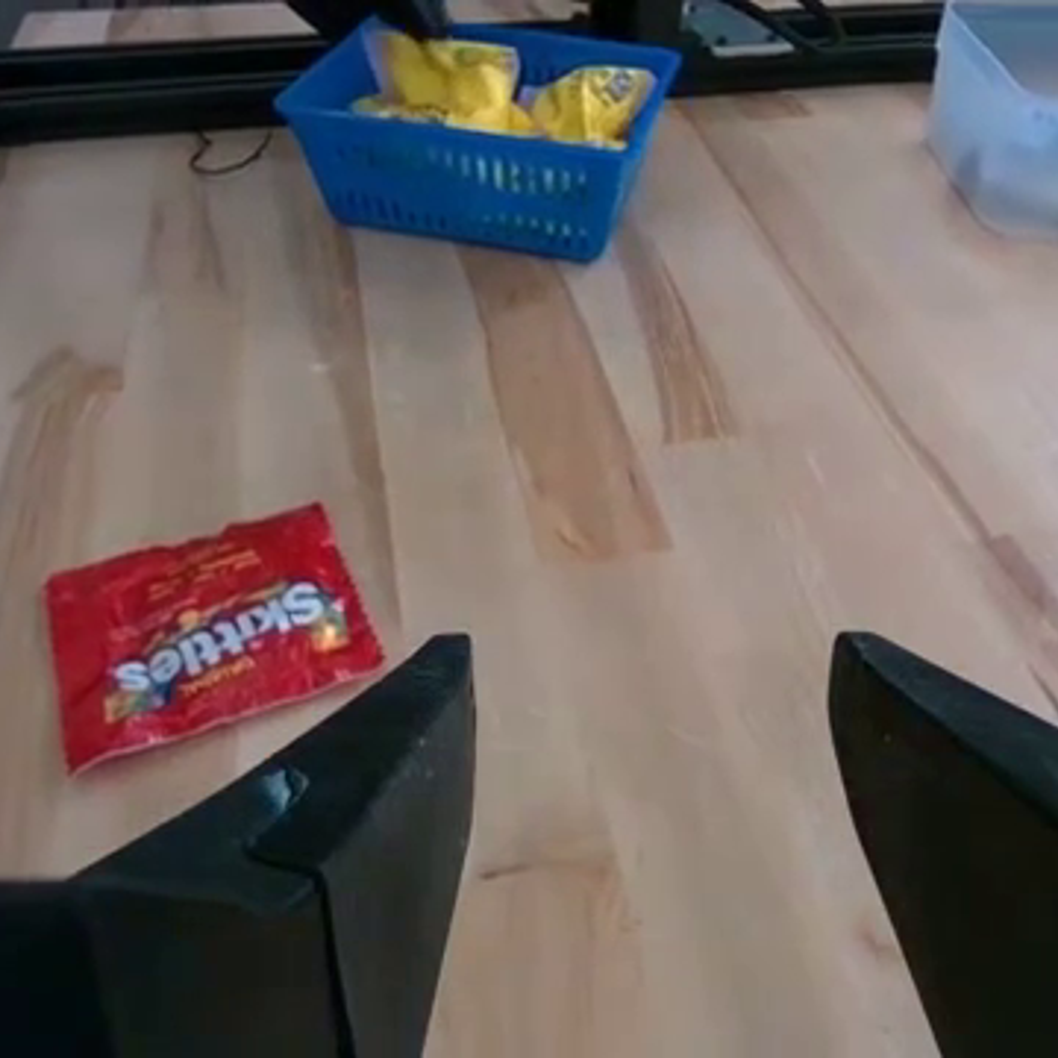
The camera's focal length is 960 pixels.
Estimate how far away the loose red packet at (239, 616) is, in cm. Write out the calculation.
Real size ≈ 8.3 cm
Edges: (53, 677), (352, 580)
Size in the image = sqrt((352 - 53)^2 + (677 - 580)^2) = 314 px
Depth = focal length * real size / size in the image = 960 * 8.3 / 314 = 25.4 cm
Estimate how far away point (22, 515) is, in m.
0.304
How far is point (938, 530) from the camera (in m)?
0.312
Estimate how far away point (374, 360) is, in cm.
36.5
